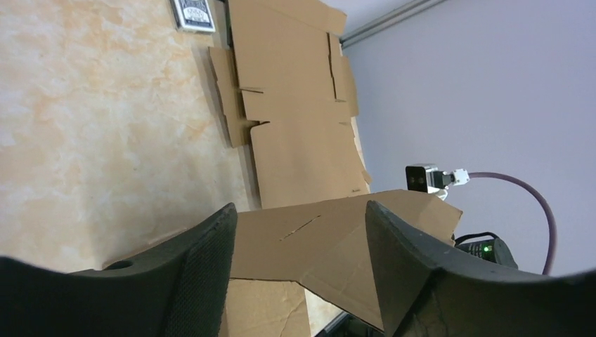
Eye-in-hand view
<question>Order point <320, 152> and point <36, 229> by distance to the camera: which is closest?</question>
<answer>Point <36, 229></answer>
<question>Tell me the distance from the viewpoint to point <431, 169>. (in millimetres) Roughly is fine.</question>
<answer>412mm</answer>
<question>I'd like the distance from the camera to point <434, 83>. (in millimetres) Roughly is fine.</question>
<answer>813mm</answer>
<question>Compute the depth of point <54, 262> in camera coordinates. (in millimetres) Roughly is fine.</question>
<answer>340mm</answer>
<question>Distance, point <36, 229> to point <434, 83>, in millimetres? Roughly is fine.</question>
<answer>861mm</answer>
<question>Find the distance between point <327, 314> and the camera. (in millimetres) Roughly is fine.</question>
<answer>684mm</answer>
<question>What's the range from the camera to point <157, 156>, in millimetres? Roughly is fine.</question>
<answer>447mm</answer>
